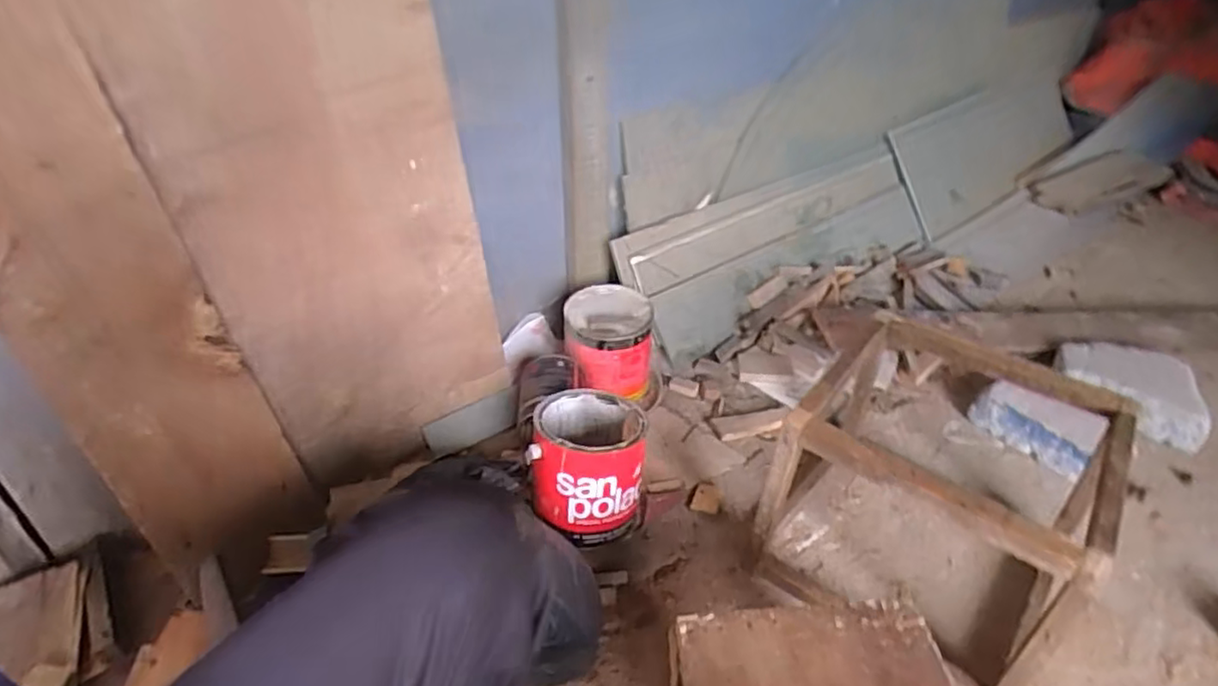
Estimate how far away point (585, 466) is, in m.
0.839
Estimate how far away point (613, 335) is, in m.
1.097
